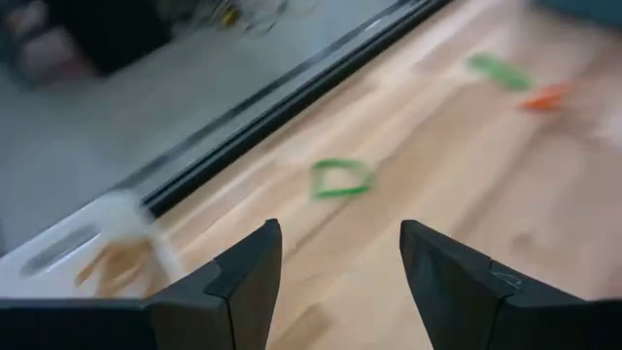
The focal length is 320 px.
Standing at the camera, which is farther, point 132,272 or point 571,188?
point 571,188

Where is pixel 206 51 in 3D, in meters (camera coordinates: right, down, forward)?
(-0.738, -0.872, 2.153)

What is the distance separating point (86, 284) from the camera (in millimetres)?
276

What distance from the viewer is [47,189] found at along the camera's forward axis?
5.206 ft

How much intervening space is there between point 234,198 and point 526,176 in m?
0.296

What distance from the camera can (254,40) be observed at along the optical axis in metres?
2.154

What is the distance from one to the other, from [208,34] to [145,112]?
2.708ft

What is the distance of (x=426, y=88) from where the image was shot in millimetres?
399

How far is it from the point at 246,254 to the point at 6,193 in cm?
218.8

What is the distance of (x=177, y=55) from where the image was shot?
2171 millimetres

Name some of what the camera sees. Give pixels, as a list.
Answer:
- green rubber band (340, 177)

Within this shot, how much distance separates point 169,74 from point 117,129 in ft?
1.693

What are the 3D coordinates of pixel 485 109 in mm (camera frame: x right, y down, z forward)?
(200, -80, 364)

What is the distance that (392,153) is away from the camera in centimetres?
34.5

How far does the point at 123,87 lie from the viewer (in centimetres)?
204.1

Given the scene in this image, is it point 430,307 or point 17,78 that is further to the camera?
point 17,78

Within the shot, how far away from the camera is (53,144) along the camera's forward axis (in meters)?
1.796

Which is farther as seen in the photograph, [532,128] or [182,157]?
[182,157]
